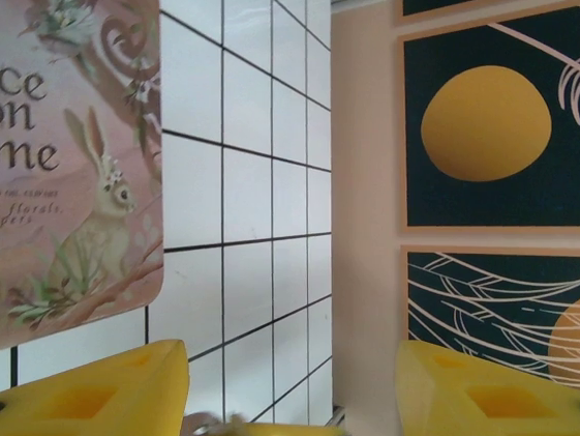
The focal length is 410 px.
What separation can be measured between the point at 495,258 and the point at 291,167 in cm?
34.0

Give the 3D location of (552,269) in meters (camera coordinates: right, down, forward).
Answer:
(0.373, 0.073, 0.582)

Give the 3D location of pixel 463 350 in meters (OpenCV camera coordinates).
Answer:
(0.269, 0.204, 0.636)

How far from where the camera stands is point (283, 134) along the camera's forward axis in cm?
52.6

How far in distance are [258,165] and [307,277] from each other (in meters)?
0.195

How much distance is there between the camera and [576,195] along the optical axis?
56.7 centimetres

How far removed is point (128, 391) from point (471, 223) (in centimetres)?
64.0

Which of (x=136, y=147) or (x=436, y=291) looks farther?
(x=436, y=291)

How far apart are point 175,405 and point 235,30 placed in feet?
1.371

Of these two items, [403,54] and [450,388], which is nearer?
[450,388]

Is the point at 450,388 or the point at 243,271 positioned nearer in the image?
the point at 450,388

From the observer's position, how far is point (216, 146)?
15.81 inches

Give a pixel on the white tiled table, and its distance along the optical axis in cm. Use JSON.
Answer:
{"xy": [246, 270], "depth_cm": 44.9}

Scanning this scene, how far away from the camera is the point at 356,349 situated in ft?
2.335

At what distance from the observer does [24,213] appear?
0.157 metres

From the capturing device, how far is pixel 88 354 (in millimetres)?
276

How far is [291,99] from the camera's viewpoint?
0.544 meters

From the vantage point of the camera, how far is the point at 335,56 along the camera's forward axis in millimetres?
699
